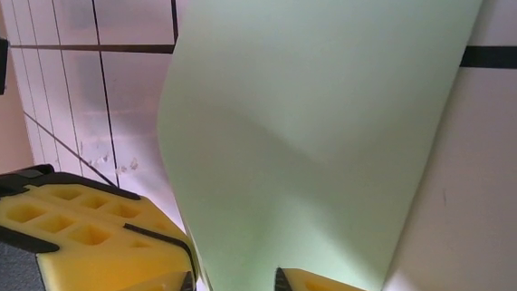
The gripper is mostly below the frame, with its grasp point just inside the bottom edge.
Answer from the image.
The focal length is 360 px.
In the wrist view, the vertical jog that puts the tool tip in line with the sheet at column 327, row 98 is 4.3 cm up.
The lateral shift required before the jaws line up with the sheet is 2.5 cm to the right.
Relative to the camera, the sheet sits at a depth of 9.8 cm.
